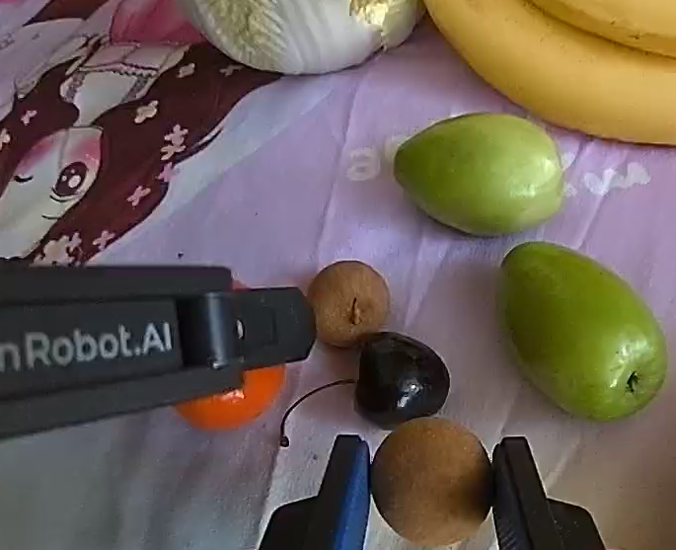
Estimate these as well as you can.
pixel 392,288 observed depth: 19 cm.
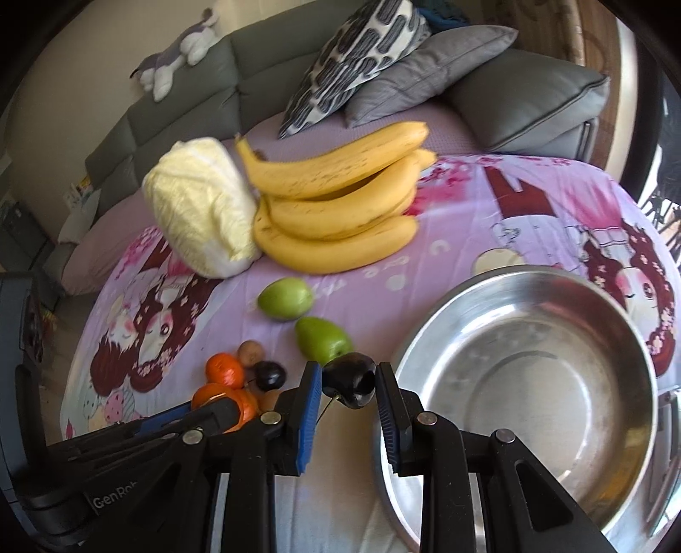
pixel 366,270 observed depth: 26 cm.
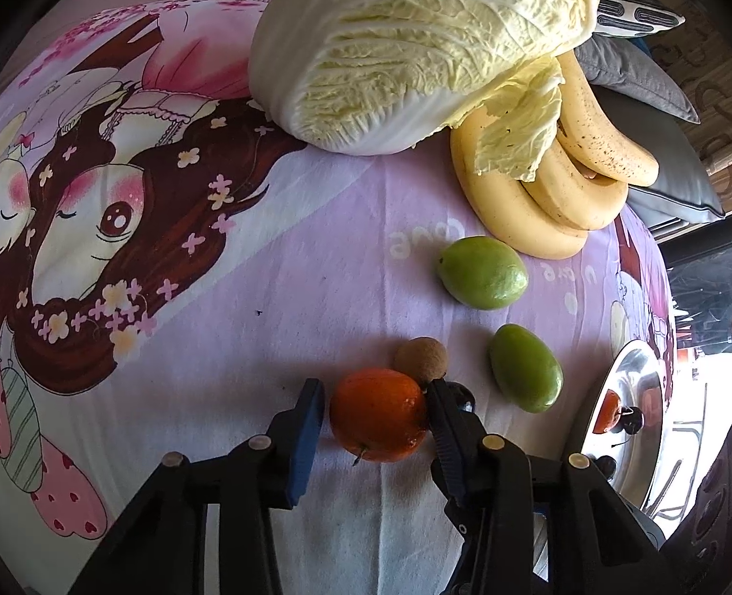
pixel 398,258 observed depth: 15 cm.
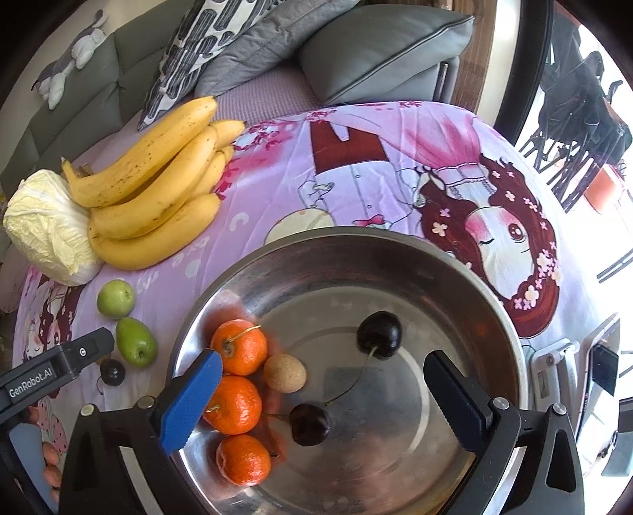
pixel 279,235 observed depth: 20 cm.
